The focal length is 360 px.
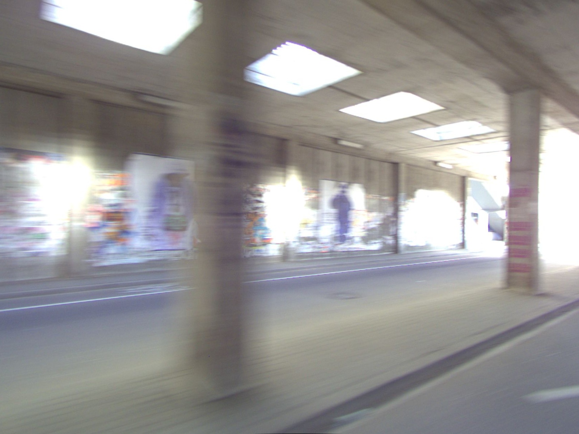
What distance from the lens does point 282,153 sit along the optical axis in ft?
44.8

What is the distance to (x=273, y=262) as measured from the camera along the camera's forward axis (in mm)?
13005

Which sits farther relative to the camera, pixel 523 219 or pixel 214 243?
pixel 523 219

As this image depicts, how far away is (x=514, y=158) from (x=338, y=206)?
28.6 ft

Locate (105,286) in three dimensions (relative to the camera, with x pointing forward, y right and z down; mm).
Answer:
(8720, -4418, 1617)

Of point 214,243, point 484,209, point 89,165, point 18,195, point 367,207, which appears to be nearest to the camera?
point 214,243

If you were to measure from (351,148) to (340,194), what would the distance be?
2008 mm

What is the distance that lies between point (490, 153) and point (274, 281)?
14.0 m

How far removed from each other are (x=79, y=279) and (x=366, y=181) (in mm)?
12221

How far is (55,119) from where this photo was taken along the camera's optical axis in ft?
30.5

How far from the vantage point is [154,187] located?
423 inches

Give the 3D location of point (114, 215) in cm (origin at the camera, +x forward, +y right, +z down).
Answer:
(1010, -486, -4)

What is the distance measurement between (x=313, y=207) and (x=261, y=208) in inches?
102

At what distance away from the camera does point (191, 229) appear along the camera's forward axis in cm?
280

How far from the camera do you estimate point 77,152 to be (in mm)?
9376

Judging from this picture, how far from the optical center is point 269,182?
1333 centimetres

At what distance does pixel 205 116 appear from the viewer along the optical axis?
108 inches

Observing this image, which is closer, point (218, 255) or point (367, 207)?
point (218, 255)

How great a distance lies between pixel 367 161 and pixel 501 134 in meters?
9.26

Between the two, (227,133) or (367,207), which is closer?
(227,133)

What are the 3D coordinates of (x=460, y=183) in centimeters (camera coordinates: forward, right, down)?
(2243, 1096, -206)

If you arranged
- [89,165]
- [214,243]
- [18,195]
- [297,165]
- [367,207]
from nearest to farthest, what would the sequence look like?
1. [214,243]
2. [18,195]
3. [89,165]
4. [297,165]
5. [367,207]

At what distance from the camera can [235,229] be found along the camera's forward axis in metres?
2.87
